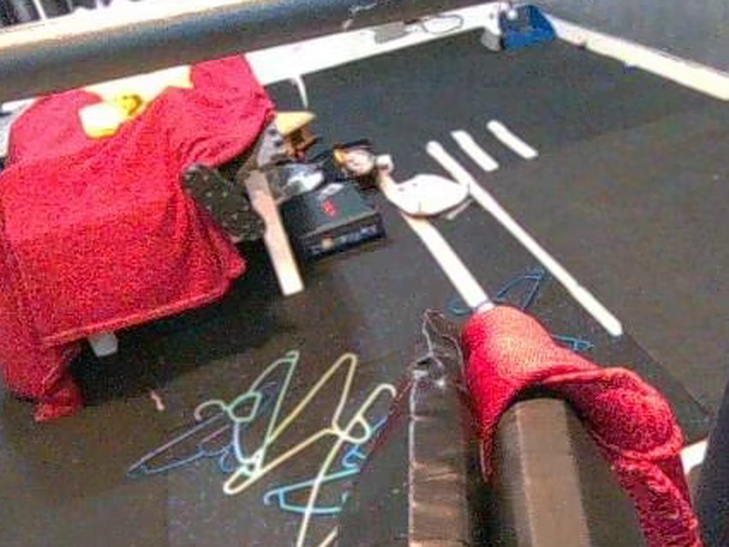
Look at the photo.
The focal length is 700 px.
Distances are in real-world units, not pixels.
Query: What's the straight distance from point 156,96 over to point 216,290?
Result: 39 cm
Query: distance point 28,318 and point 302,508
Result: Roughly 65 cm in a straight line.
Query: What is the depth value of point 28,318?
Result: The depth is 135 cm.
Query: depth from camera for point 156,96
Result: Close to 138 cm.
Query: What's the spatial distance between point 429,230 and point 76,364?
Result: Close to 86 cm.
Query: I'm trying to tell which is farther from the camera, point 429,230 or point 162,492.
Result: I'd go with point 429,230.
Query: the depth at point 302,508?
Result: About 112 cm.
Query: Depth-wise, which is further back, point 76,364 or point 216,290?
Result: point 76,364
